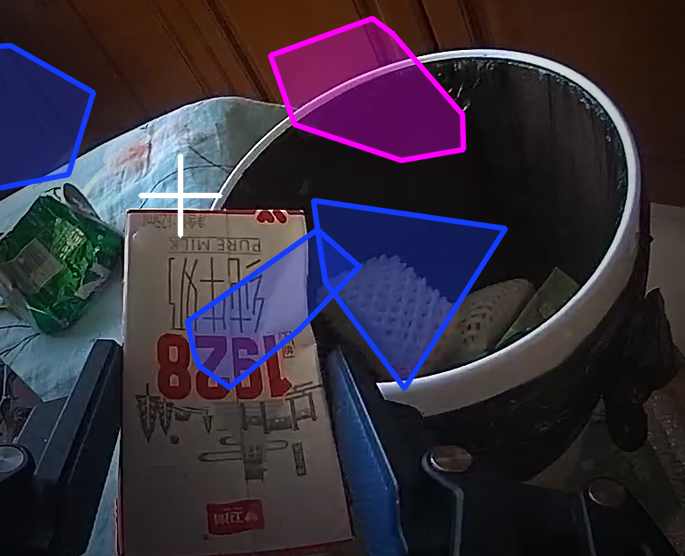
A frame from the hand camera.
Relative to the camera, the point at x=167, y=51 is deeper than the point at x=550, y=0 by 44 cm.
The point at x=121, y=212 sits 34 cm from the camera.
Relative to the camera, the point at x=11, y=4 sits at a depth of 114 cm.
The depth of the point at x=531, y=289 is 35 cm.
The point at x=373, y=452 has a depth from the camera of 9 cm.
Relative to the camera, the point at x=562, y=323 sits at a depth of 16 cm.
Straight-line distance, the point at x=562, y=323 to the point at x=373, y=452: 9 cm.
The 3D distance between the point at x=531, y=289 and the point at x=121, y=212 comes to 28 cm.
